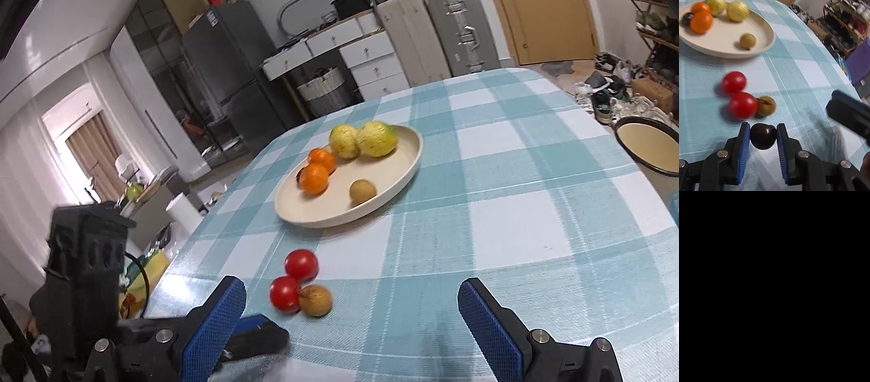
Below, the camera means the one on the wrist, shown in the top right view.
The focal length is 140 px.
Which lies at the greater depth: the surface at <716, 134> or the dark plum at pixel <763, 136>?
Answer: surface at <716, 134>
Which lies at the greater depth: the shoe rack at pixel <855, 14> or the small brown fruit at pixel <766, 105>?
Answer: shoe rack
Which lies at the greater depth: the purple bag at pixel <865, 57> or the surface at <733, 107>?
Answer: purple bag at pixel <865, 57>
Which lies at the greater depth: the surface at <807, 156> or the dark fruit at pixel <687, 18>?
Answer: dark fruit at pixel <687, 18>
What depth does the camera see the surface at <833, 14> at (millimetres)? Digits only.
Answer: 1572
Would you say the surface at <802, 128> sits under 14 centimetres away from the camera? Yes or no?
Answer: No
